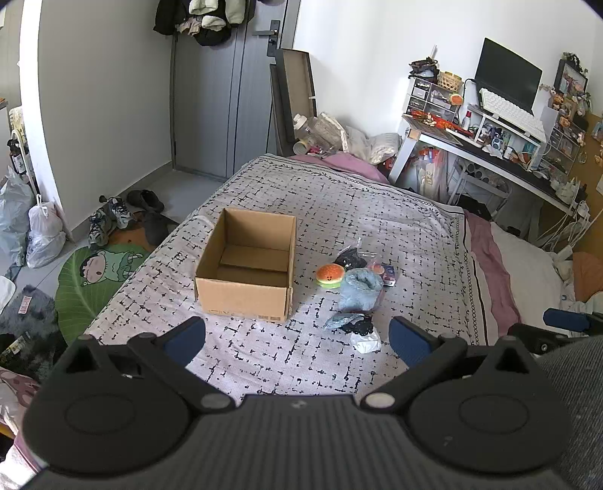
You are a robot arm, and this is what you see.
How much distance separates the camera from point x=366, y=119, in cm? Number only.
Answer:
119.4
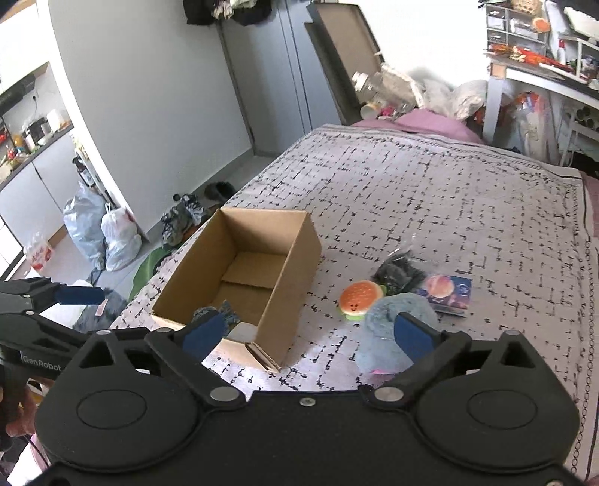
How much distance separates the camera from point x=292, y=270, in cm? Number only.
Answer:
32.5
